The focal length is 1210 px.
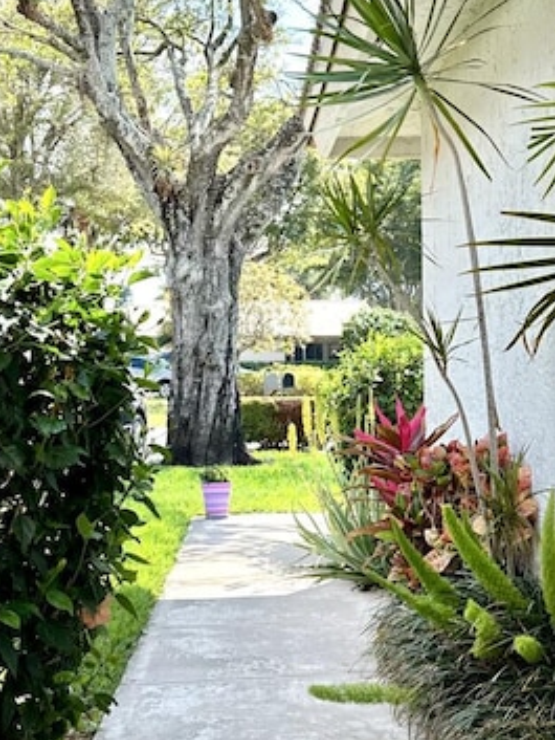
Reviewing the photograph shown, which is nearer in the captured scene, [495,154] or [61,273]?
[61,273]

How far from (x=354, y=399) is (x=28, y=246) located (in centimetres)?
778

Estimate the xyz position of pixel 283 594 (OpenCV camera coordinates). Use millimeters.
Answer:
(45, 1388, 7580)

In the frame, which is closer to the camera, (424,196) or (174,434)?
(424,196)

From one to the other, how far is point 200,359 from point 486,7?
1020cm

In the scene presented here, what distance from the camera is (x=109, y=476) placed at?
379cm

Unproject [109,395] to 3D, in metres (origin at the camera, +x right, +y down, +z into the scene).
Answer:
(-0.51, 0.08, 3.74)

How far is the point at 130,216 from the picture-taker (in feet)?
72.5

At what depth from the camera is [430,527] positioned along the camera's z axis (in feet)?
20.3

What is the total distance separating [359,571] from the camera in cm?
751

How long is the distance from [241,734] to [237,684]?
2.39 ft

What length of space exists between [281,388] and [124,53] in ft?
42.2

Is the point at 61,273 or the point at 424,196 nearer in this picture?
the point at 61,273

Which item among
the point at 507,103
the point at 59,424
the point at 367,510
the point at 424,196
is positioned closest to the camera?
the point at 59,424

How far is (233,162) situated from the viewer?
1899 cm

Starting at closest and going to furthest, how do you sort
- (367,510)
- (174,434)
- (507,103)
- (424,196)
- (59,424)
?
(59,424)
(507,103)
(367,510)
(424,196)
(174,434)

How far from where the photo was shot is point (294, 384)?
27046 millimetres

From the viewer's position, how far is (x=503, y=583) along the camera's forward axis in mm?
4566

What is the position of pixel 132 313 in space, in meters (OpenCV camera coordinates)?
(-0.47, -0.18, 3.98)

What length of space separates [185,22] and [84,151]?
14.9 feet

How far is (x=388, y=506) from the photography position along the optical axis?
6.37 m

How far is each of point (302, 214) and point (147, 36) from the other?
791cm

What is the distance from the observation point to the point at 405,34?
4.25m
